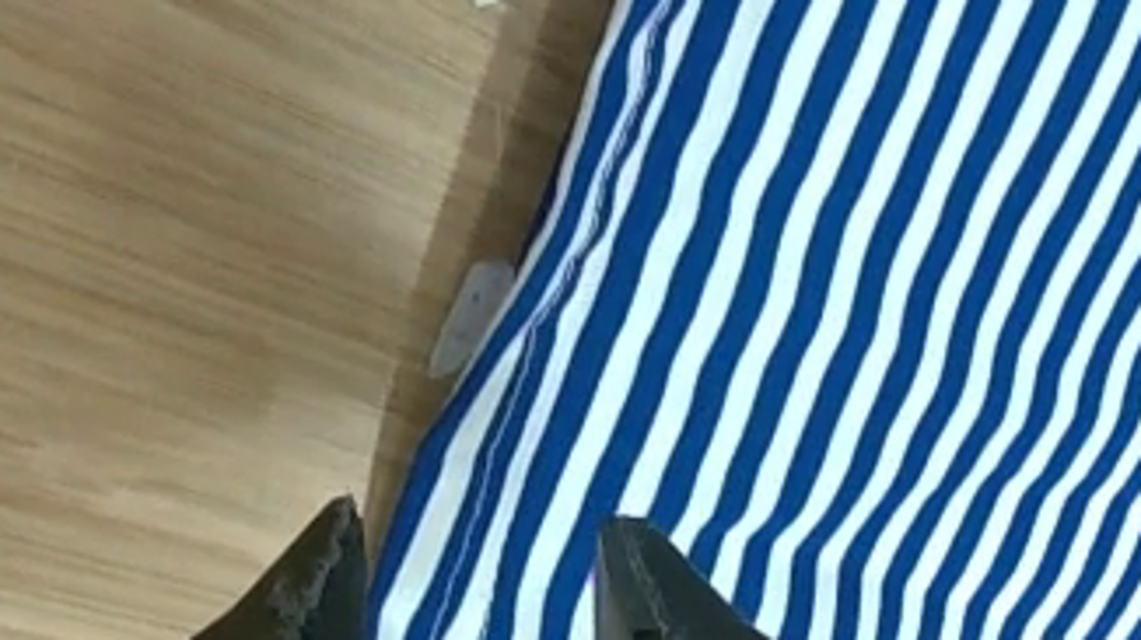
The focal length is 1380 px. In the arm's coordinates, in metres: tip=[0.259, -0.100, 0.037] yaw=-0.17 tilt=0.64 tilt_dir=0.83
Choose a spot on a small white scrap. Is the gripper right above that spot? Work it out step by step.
Small white scrap: pixel (488, 285)
Going straight down, the gripper lands at: (409, 449)
Error right in the picture ≈ 0.011 m
Error up in the picture ≈ 0.020 m
Picture right, in the arm's axes = (cos(yaw), sin(yaw)) = (cos(-0.17), sin(-0.17)) = (0.986, -0.169)
Picture up, in the arm's axes = (-sin(yaw), cos(yaw)) = (0.169, 0.986)
Move = error right · picture right + error up · picture up = 0.011 · (0.986, -0.169) + 0.020 · (0.169, 0.986) = (0.014, 0.018) m
Target = tip + move = (0.259, -0.100) + (0.014, 0.018) = (0.273, -0.082) m
Length of the move = √(0.014² + 0.018²) = 0.023 m
Lined up (within 0.02 m)? 0.023 ≥ 0.02, so no
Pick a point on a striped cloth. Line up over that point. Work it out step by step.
Striped cloth: pixel (1079, 267)
Going straight down, the gripper lands at: (409, 449)
Error right in the picture ≈ 0.104 m
Error up in the picture ≈ 0.013 m
Picture right, in the arm's axes = (cos(yaw), sin(yaw)) = (cos(-0.17), sin(-0.17)) = (0.986, -0.169)
Picture up, in the arm's axes = (-sin(yaw), cos(yaw)) = (0.169, 0.986)
Move = error right · picture right + error up · picture up = 0.104 · (0.986, -0.169) + 0.013 · (0.169, 0.986) = (0.105, -0.005) m
Target = tip + move = (0.259, -0.100) + (0.105, -0.005) = (0.364, -0.105) m
Length of the move = √(0.105² + (-0.005)²) = 0.105 m
Already lined up (within 0.02 m)? 0.105 ≥ 0.02, so no
